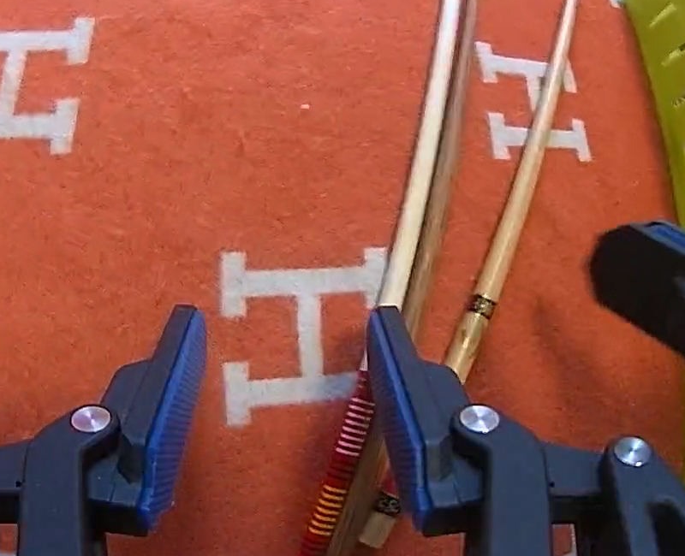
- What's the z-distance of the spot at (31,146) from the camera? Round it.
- 5in
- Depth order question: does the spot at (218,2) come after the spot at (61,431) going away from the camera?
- yes
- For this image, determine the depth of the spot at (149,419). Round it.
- 3in
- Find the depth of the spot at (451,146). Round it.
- 6in
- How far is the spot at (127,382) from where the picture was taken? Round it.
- 4in
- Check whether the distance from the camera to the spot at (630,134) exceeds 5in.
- yes
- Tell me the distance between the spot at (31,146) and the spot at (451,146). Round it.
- 5in
